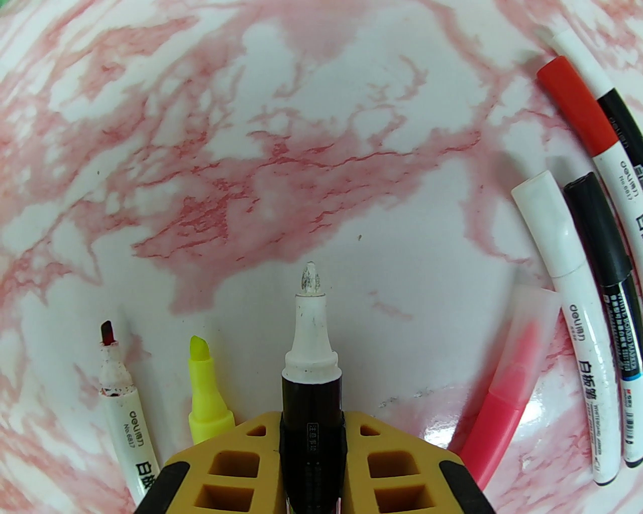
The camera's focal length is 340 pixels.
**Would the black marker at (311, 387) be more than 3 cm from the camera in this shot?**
Yes

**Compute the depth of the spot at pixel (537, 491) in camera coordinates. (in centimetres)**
8.8 cm.

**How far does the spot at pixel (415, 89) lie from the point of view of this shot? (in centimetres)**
The depth is 9.9 cm.

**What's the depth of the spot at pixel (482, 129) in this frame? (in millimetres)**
I'd estimate 96 mm.

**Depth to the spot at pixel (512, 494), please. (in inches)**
Looks like 3.5 in.

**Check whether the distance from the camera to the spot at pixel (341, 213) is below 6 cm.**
No

